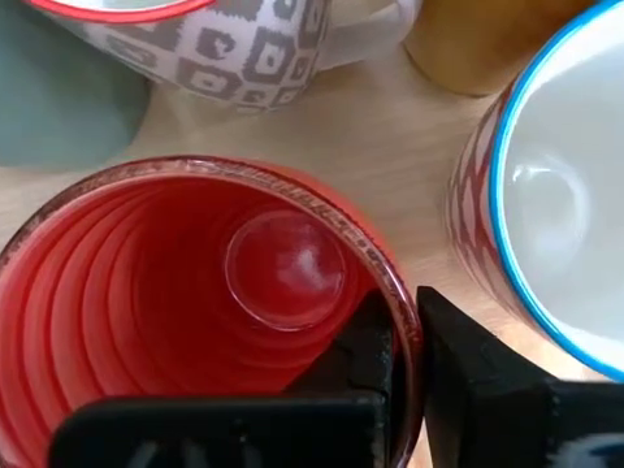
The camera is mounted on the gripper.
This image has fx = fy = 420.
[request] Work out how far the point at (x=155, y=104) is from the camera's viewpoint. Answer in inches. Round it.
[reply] It's about 8 in away.
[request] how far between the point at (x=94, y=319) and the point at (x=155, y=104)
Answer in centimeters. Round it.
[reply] 12 cm or so.
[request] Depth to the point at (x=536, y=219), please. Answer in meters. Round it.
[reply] It's about 0.18 m away.
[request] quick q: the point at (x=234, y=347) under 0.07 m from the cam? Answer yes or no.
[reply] no
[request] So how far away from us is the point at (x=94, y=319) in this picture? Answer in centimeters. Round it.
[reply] Depth: 12 cm.
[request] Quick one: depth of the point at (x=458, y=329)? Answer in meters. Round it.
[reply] Somewhere near 0.08 m.
